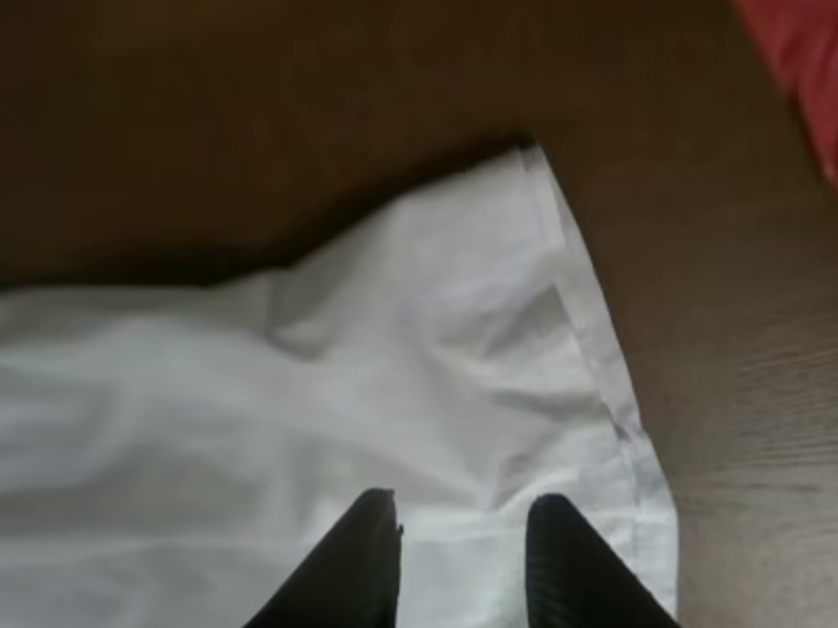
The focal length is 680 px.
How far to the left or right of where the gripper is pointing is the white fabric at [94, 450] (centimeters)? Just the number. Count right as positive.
-17.0

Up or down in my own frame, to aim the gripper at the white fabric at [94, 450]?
down

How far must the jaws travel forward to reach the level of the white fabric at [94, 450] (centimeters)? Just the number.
17.6

